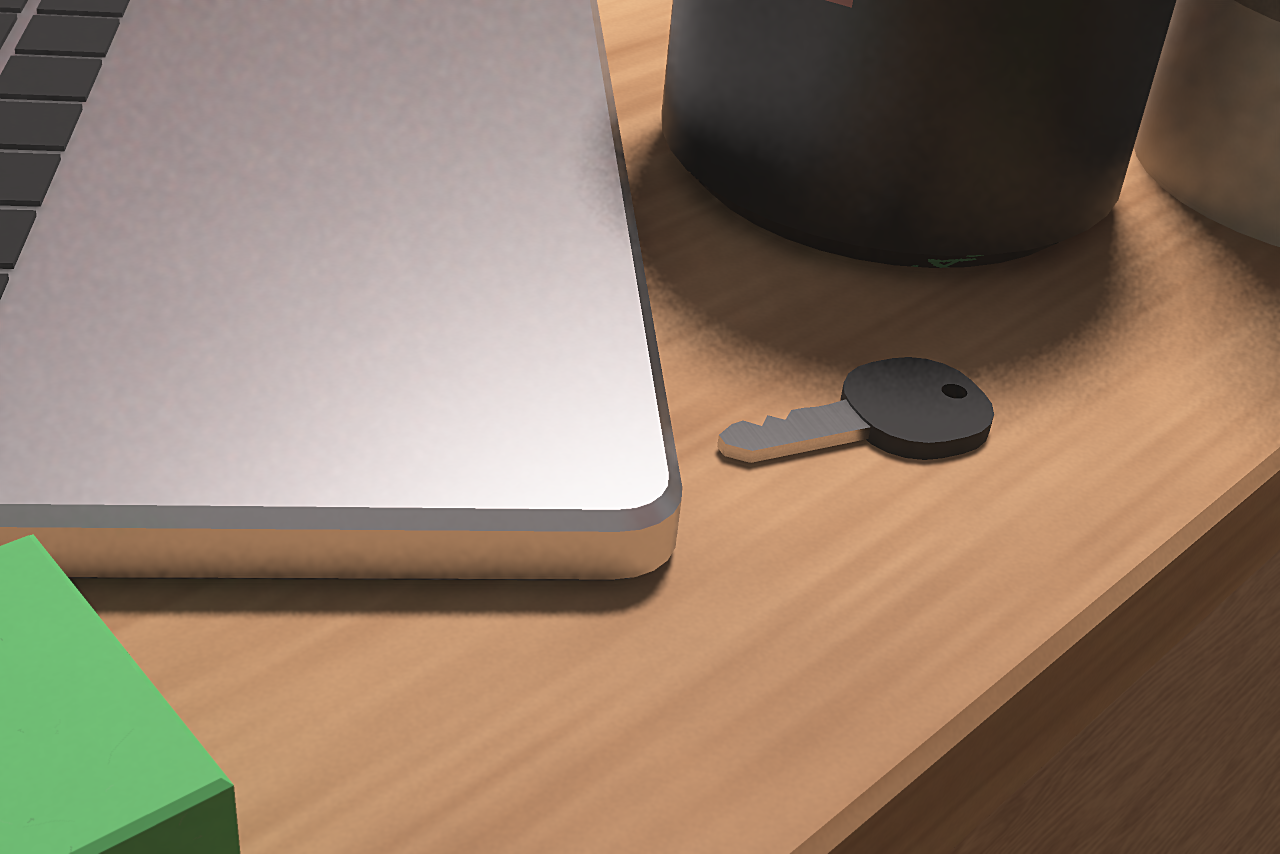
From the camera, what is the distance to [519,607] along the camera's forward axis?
0.206 meters

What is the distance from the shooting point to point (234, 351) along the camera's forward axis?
0.739ft

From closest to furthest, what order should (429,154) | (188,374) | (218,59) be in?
(188,374) → (429,154) → (218,59)

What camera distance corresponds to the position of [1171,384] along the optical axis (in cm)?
26.1

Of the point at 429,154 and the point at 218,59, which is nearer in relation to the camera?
the point at 429,154

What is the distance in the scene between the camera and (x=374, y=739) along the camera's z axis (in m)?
0.186

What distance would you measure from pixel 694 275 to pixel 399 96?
6.7 centimetres

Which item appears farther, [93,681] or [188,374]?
[188,374]

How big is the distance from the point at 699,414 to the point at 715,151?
63mm

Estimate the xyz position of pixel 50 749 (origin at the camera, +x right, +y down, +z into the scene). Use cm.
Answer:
(-5.3, 2.9, 14.5)

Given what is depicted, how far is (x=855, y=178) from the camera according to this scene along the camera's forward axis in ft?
0.887

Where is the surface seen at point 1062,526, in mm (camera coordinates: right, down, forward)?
(60, 14, 229)

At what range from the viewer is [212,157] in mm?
271

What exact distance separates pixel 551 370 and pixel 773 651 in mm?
53

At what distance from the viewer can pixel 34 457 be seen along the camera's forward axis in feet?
0.665

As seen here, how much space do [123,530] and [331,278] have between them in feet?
0.198

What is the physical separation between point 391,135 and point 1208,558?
0.153 metres

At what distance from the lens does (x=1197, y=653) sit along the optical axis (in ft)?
4.234

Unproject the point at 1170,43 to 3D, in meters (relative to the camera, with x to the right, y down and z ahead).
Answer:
(0.104, -0.075, 0.315)

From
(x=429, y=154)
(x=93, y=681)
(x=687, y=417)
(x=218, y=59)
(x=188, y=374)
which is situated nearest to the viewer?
(x=93, y=681)

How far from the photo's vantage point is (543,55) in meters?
0.316

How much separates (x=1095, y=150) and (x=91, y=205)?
16.6 centimetres
